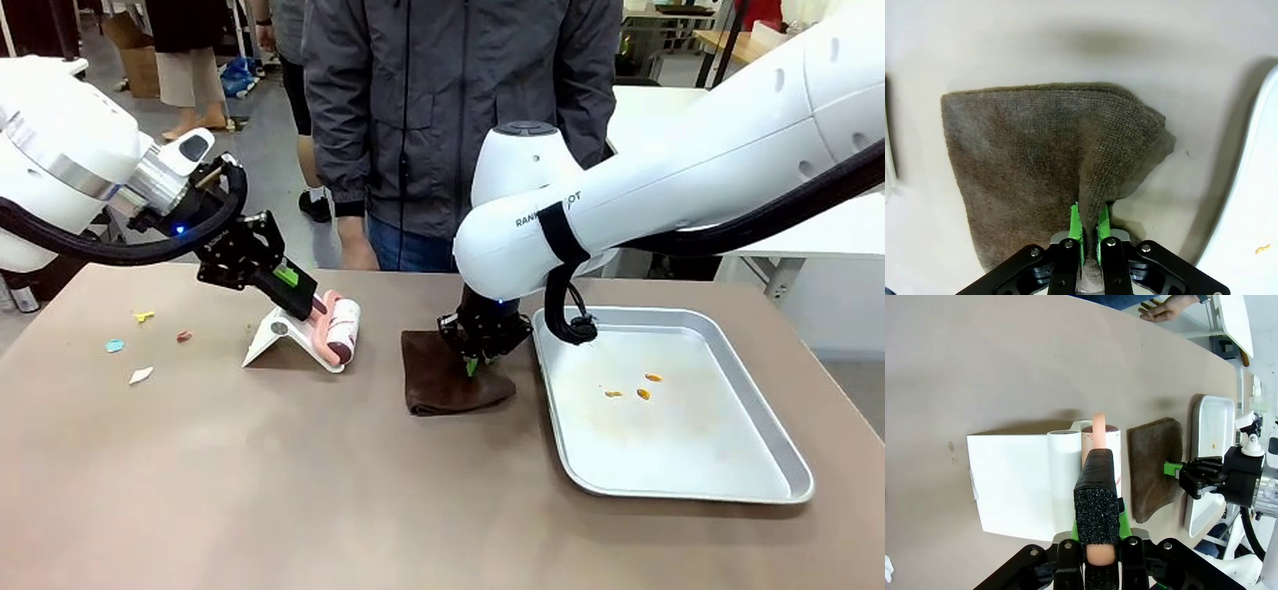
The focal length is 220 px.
Q1. The brown cloth at (1051, 147) is how far from the camera?
A1. 5.5 inches

Q2. For the surface at (980, 260) and the surface at (1131, 15), whose distance to the camera is larger?
A2. The surface at (980, 260)

Q3. camera to the surface at (1008, 170) distance pls
A3. 5.9 inches

Q4. The surface at (921, 280) and the brown cloth at (1051, 147): distance?
A4. 12.8 inches

Q5. Any idea how far the surface at (960, 78) is from the surface at (1008, 170)?
A5. 3.0 inches

Q6. From where the camera stands, is the surface at (921, 280) or the surface at (1236, 238) closer?
A6. The surface at (1236, 238)

